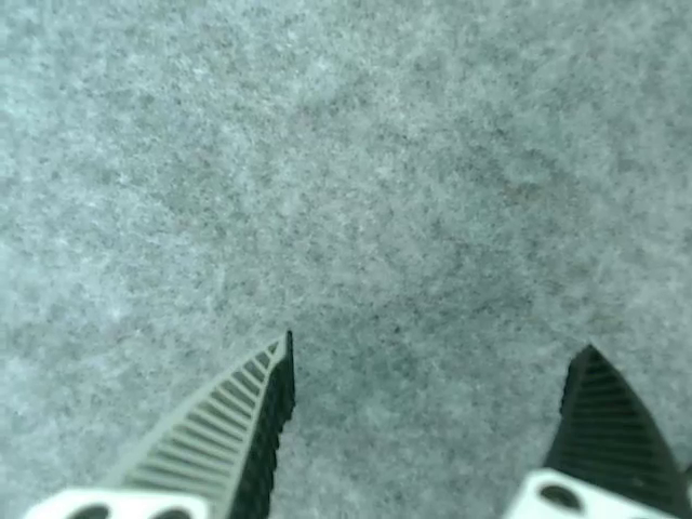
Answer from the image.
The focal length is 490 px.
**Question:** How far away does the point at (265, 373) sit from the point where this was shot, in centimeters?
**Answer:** about 10.3 centimeters

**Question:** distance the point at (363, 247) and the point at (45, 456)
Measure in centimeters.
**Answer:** about 10.0 centimeters

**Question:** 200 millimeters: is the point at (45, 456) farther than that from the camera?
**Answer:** no

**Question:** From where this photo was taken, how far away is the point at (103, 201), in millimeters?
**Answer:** about 123 millimeters

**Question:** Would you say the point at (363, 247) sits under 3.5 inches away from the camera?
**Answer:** no

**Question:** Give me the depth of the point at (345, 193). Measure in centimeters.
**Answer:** about 13.2 centimeters

